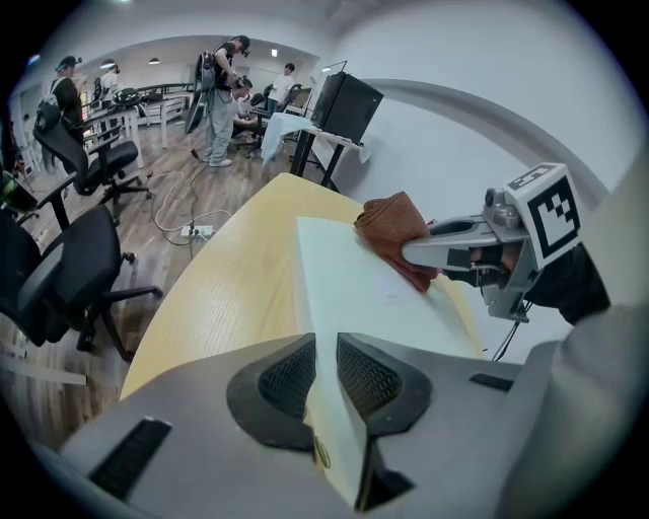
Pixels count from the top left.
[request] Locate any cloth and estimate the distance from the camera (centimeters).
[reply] x=397, y=233, 16.6 centimeters
